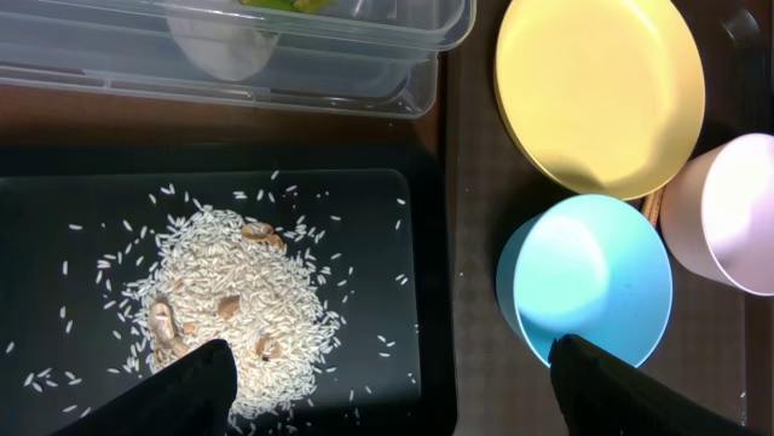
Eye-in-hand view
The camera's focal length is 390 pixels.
Relative to where the hand is now, is the black tray at x=81, y=185 left or right?

Left

Can you tell how far the pink-white bowl at x=718, y=195 is from the camera?

0.320 m

The gripper needs to line up with the pink-white bowl at x=718, y=195; what side-to-side move does that take?

0.271 m right

Forward distance along the tool axis, fingertips to the black tray at x=81, y=185?

0.139 m

